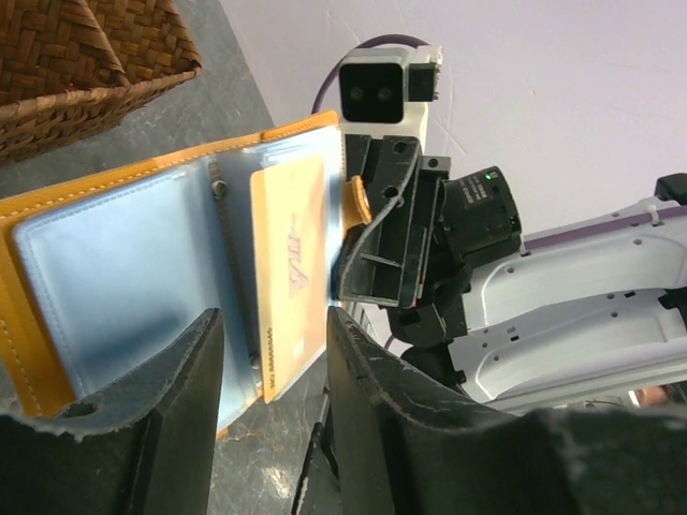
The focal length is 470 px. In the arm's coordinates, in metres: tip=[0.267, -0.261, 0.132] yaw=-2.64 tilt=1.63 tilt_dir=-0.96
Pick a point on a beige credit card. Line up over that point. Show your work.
Beige credit card: at (287, 185)
Spot straight below the gripper: (17, 415)
Offset right in the image ~ -0.016 m (measured in the arm's xy plane; from this camera angle, the point appears right of the landing spot)
Offset up in the image ~ 0.041 m
Image right, in the arm's axes = (cos(yaw), sin(yaw)) = (cos(-2.64), sin(-2.64)) = (-0.877, -0.481)
Image up, in the arm's axes = (-sin(yaw), cos(yaw)) = (0.481, -0.877)
Move = offset right * image right + offset up * image up = -0.016 * (-0.877, -0.481) + 0.041 * (0.481, -0.877) = (0.034, -0.028) m
Target = tip + move = (0.267, -0.261) + (0.034, -0.028) = (0.301, -0.289) m
Length of the move = sqrt(0.034**2 + (-0.028)**2) = 0.044 m
Lined up to begin with (within 0.02 m)? 0.044 >= 0.02, so no
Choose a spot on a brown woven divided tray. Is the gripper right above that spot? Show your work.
Brown woven divided tray: at (20, 74)
Spot straight below the gripper: (17, 415)
Offset right in the image ~ -0.087 m
Offset up in the image ~ 0.126 m
Image right, in the arm's axes = (cos(yaw), sin(yaw)) = (cos(-2.64), sin(-2.64)) = (-0.877, -0.481)
Image up, in the arm's axes = (-sin(yaw), cos(yaw)) = (0.481, -0.877)
Move = offset right * image right + offset up * image up = -0.087 * (-0.877, -0.481) + 0.126 * (0.481, -0.877) = (0.137, -0.069) m
Target = tip + move = (0.267, -0.261) + (0.137, -0.069) = (0.404, -0.330) m
Length of the move = sqrt(0.137**2 + (-0.069)**2) = 0.153 m
Lined up (within 0.02 m)? 0.153 >= 0.02, so no
